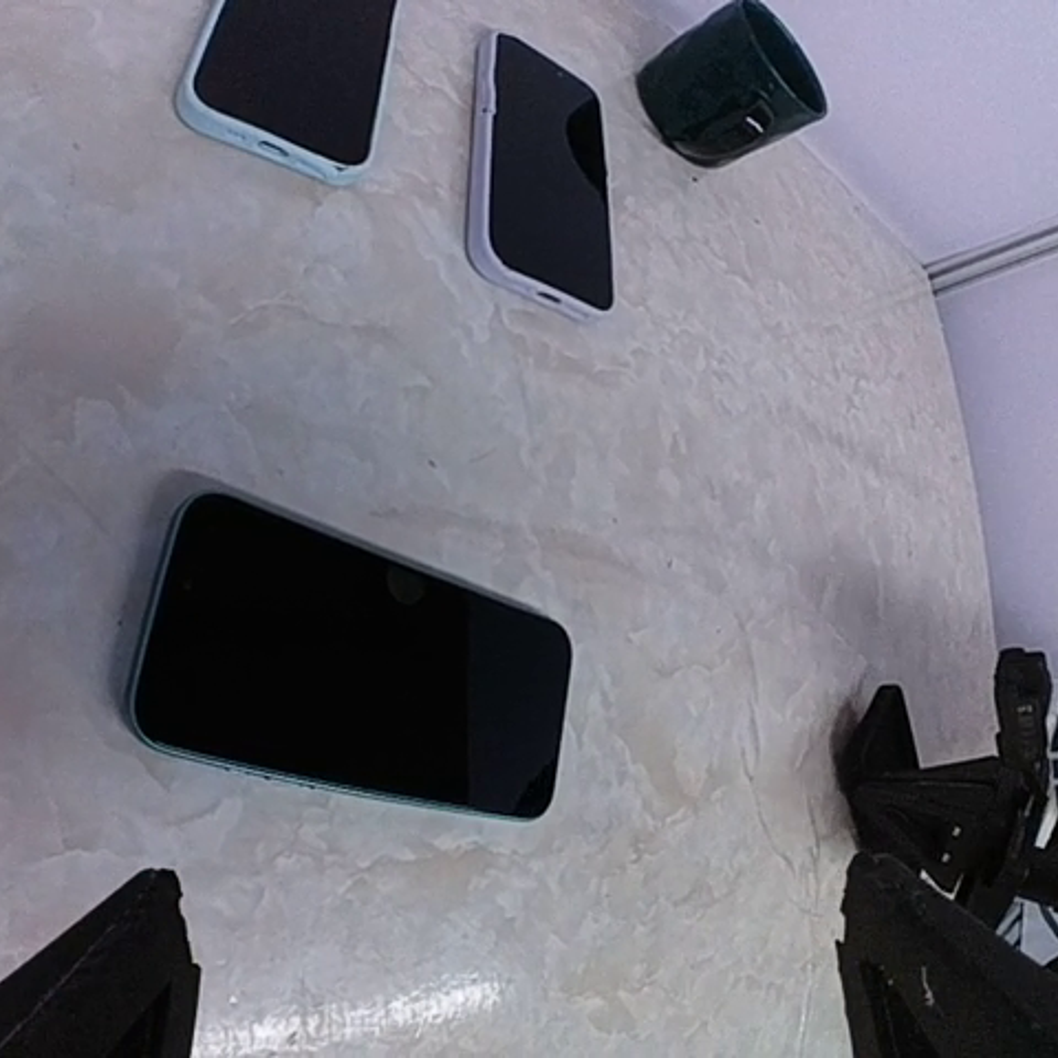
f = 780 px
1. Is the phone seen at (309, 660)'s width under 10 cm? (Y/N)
Y
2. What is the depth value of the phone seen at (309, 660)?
21 cm
